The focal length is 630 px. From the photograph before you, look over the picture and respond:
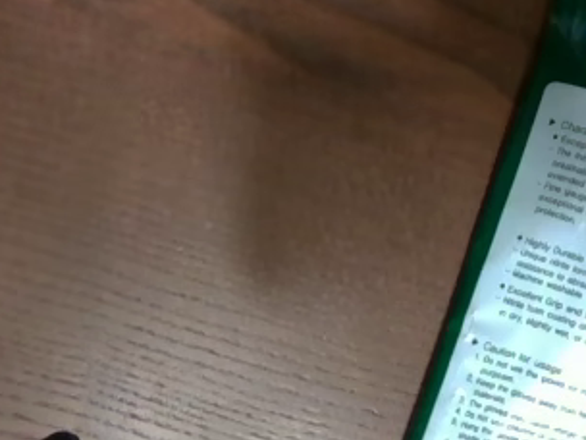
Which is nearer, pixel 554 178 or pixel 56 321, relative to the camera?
pixel 554 178

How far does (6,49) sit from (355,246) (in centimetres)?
12.1

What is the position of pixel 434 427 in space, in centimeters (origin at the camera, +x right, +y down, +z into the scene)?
(4.3, 6.3, 18.5)

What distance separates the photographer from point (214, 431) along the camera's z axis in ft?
0.647

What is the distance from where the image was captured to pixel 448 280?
0.634 ft

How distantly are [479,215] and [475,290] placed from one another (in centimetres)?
2.4

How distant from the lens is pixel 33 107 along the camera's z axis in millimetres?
196

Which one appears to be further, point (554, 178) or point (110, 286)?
point (110, 286)

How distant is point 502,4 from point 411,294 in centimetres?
9.3

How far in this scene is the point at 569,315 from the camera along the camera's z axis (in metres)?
0.178

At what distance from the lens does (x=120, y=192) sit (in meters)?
0.196

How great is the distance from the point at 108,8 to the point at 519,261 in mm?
144

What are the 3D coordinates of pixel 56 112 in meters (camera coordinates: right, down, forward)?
(-0.071, -0.032, 0.196)

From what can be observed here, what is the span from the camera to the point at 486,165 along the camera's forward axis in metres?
0.191

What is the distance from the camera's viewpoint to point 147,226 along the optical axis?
196mm

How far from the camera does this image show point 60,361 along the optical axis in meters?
0.198

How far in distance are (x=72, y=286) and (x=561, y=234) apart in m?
0.149

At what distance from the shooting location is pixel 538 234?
0.586ft

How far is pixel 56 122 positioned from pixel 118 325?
0.212 feet

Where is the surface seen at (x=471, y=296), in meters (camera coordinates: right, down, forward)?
(0.054, 0.023, 0.184)
